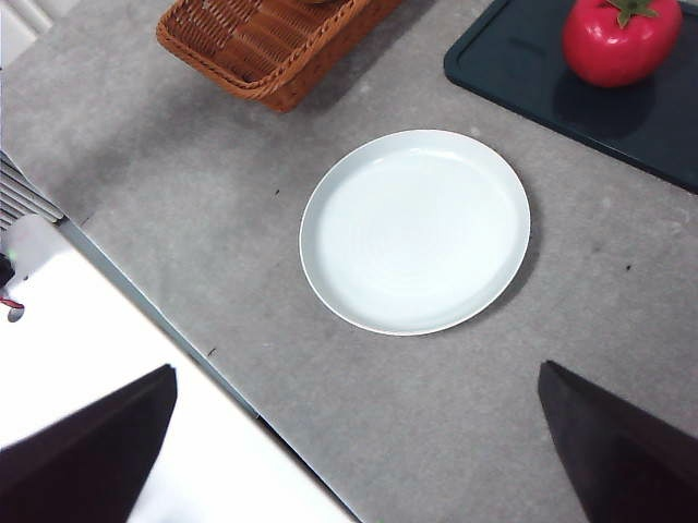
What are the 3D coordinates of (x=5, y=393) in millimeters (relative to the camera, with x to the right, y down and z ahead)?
(-321, 123, 449)

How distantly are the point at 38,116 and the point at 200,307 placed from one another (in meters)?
0.379

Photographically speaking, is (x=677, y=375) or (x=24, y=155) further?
(x=24, y=155)

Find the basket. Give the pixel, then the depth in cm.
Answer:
[274, 37], 54.7 cm

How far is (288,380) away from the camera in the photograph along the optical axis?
385 millimetres

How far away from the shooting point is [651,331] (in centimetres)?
33.4

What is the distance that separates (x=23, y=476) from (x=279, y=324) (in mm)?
335

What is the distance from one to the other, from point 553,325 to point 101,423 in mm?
321

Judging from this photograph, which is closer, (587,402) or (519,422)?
(587,402)

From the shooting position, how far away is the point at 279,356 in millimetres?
396

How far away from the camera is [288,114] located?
50.3 centimetres

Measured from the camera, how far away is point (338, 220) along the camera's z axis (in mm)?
430

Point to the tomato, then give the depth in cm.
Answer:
(621,41), 36.4 cm

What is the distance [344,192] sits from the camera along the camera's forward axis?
44.0cm

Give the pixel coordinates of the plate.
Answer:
(414, 231)

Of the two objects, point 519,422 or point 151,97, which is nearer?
point 519,422

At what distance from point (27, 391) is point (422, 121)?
1.427 ft

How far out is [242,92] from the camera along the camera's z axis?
443 millimetres

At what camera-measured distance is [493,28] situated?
0.474 meters

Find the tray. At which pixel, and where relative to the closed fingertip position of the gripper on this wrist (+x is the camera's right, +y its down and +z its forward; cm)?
(524, 65), offset (14.9, -20.6, 32.4)

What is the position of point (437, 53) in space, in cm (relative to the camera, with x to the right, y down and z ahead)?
(7.9, -20.3, 48.4)
